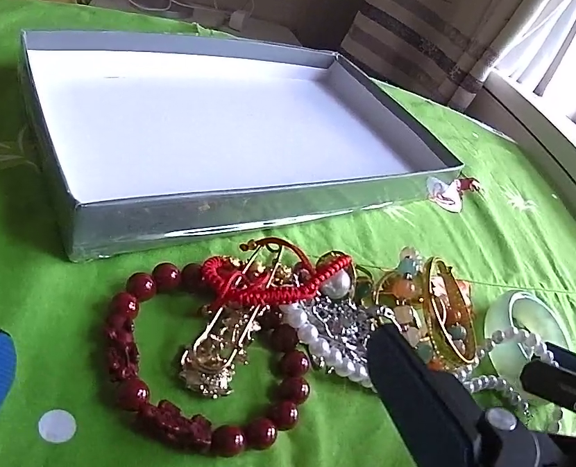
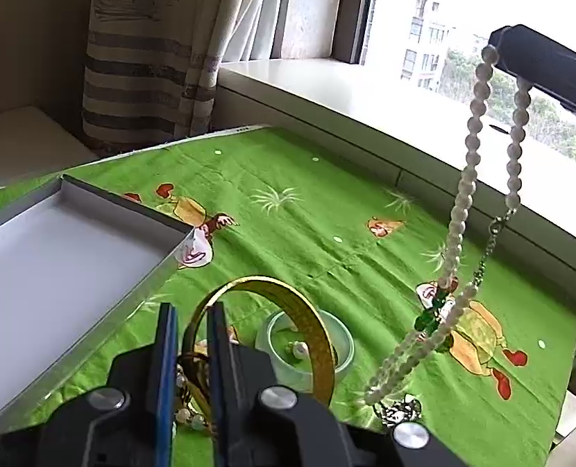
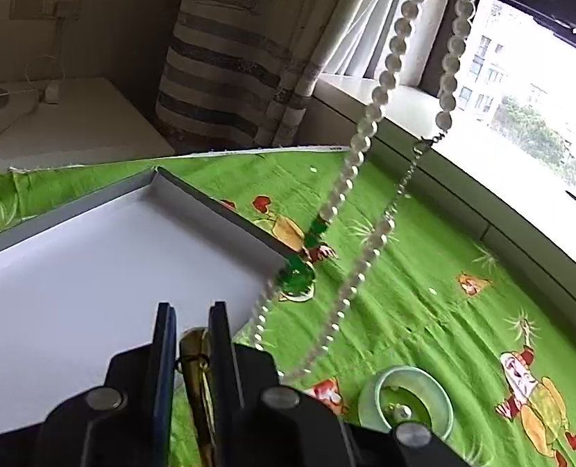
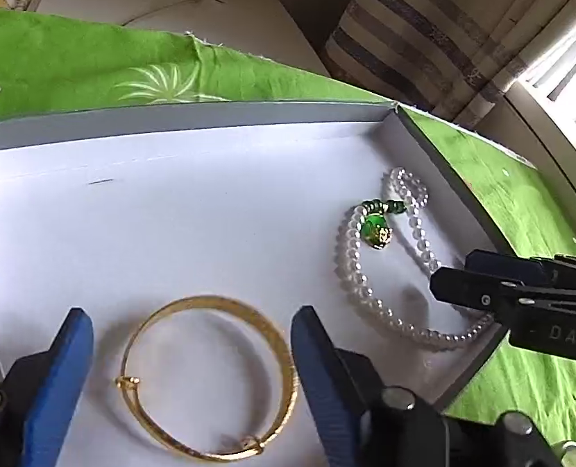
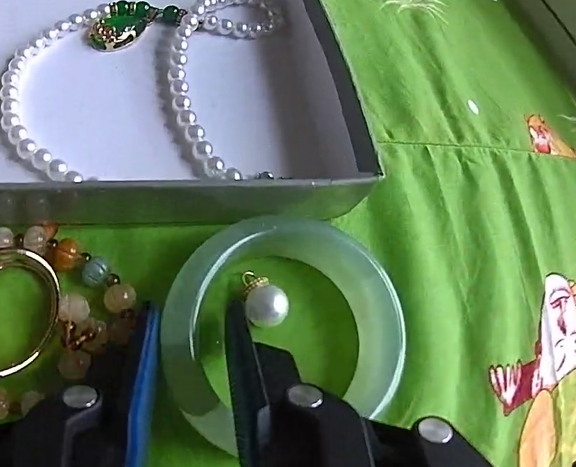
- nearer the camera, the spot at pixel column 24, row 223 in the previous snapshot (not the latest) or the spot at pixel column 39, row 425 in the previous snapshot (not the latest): the spot at pixel column 39, row 425 in the previous snapshot (not the latest)
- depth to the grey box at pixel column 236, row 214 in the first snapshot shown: 18.9 centimeters
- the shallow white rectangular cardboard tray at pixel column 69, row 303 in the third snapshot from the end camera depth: 26.6 centimeters
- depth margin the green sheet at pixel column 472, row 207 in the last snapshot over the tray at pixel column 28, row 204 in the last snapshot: 8.7 centimeters
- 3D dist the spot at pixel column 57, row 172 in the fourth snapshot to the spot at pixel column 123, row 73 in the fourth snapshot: 9.2 centimeters
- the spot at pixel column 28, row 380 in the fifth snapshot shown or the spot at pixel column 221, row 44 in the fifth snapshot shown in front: the spot at pixel column 28, row 380 in the fifth snapshot shown
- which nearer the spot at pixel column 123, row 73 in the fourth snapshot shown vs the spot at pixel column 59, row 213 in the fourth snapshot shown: the spot at pixel column 59, row 213 in the fourth snapshot shown
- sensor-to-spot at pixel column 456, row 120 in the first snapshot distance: 52.4 centimeters
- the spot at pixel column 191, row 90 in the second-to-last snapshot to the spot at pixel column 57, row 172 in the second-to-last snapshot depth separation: 8.5 centimeters
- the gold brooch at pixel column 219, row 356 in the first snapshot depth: 15.0 centimeters
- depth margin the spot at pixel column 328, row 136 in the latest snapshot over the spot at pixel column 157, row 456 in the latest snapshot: 5.2 centimeters
